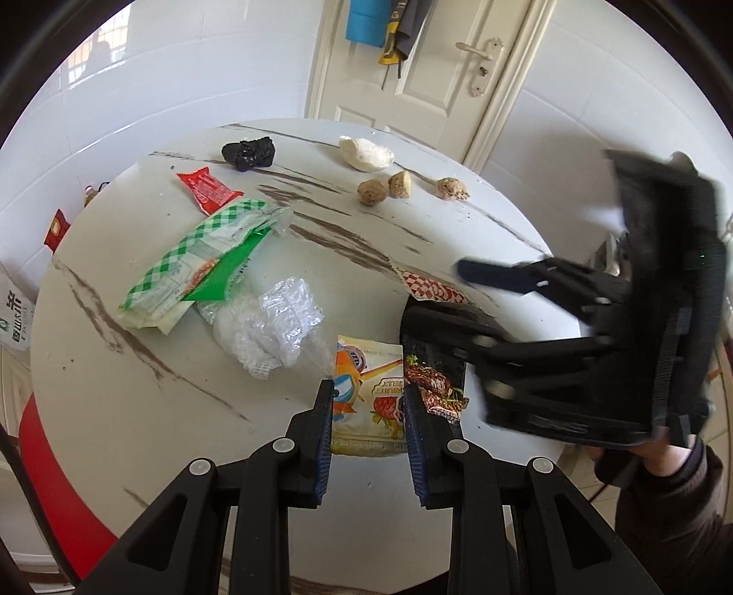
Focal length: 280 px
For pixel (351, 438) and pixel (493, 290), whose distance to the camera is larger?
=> It would be pixel (493, 290).
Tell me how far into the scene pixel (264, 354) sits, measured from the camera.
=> Its depth is about 0.158 m.
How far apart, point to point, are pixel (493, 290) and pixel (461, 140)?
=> My estimate is 0.878 m.
